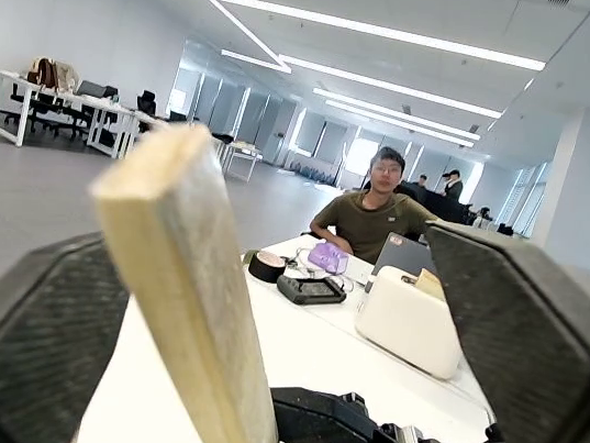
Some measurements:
### Is the point at (69, 263) located more distant from the camera compared to the point at (388, 349)?
A) Yes
B) No
B) No

### Which sits in front relative to the camera, the point at (557, 288) or the point at (304, 395)?
A) the point at (304, 395)
B) the point at (557, 288)
B) the point at (557, 288)

### Is the point at (201, 190) at less than 0.1m from the camera?
A) No
B) Yes
B) Yes

### Say the depth of the point at (47, 423).
A) 0.053m
B) 0.116m
A) 0.053m

### Camera distance of the point at (55, 318)?
A) 0.260m
B) 0.057m
C) 0.121m
B) 0.057m

### How far from the point at (47, 423) is the point at (69, 263)?
A) 0.015m
B) 0.026m
B) 0.026m

